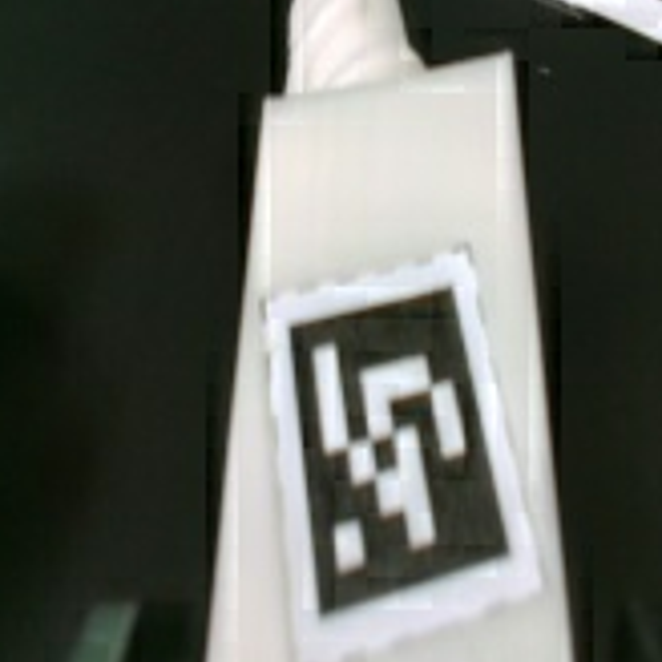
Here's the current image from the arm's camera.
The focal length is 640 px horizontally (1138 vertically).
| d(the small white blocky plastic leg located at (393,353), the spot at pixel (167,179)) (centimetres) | 6.9 |
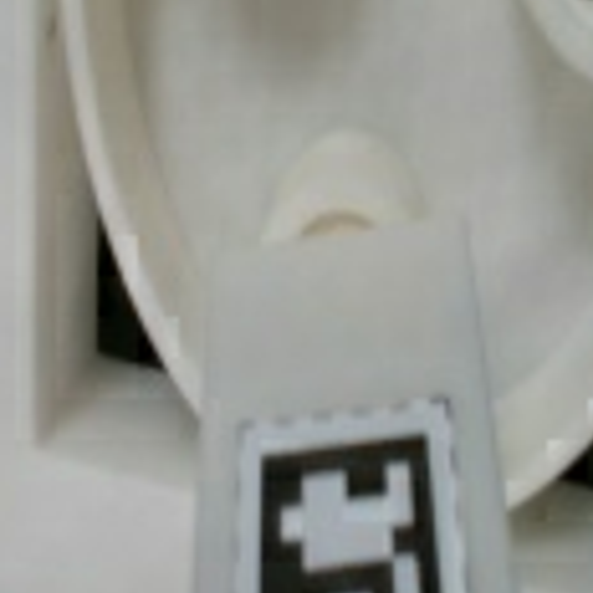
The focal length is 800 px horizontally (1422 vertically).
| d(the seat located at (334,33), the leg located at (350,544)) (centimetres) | 7.7 |
